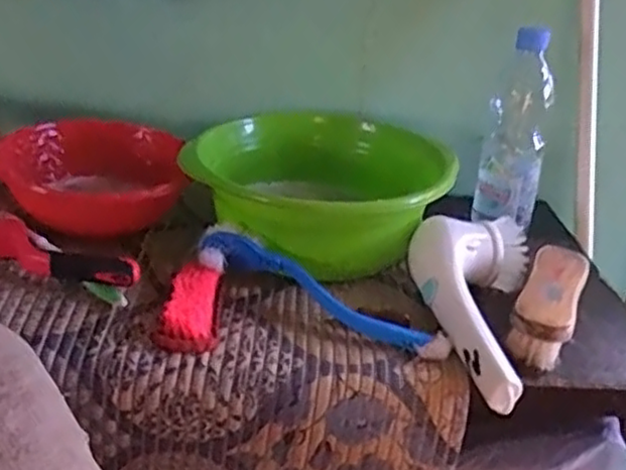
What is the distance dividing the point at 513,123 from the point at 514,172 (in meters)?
0.055

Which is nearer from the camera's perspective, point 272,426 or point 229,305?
point 272,426

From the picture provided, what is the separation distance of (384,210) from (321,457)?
22.6 centimetres

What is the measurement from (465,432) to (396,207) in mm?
208

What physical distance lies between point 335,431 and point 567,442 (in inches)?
8.42

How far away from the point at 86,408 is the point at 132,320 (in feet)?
0.269

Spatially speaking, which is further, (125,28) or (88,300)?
(125,28)

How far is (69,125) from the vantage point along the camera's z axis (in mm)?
774

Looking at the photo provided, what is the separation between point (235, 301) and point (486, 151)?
0.338 meters

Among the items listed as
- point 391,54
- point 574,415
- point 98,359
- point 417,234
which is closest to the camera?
point 98,359

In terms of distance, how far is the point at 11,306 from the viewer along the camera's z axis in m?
0.608

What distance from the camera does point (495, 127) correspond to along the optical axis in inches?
31.40

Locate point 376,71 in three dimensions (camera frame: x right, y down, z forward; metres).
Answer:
(0.086, -0.221, 0.964)

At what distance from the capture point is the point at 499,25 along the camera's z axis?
91.5 centimetres

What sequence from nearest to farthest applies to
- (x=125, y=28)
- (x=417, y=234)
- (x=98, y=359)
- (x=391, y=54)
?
1. (x=98, y=359)
2. (x=417, y=234)
3. (x=391, y=54)
4. (x=125, y=28)

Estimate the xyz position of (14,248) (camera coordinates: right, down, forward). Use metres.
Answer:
(-0.274, 0.013, 0.648)

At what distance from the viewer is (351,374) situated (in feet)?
1.935

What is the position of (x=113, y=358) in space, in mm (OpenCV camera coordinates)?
(-164, 101, 581)

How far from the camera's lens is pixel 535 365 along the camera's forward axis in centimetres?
62.0

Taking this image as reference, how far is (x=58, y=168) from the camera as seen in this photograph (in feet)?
2.587

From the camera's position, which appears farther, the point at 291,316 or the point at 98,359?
the point at 291,316

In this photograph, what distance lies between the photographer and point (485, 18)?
91.4 cm

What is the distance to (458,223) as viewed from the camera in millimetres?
703
